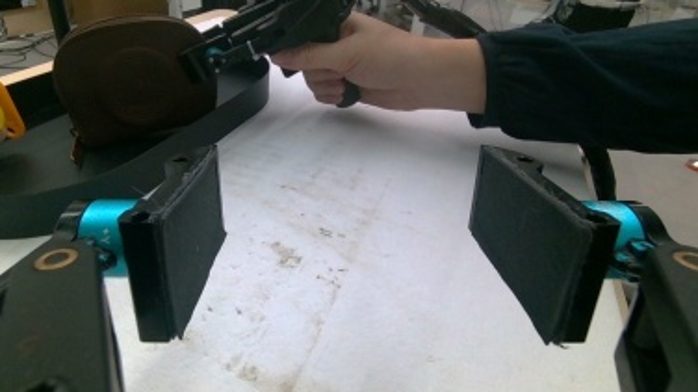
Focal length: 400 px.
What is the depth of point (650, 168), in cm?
163.3
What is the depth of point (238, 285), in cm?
20.8
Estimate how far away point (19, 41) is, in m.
2.192
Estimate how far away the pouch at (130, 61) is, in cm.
27.6
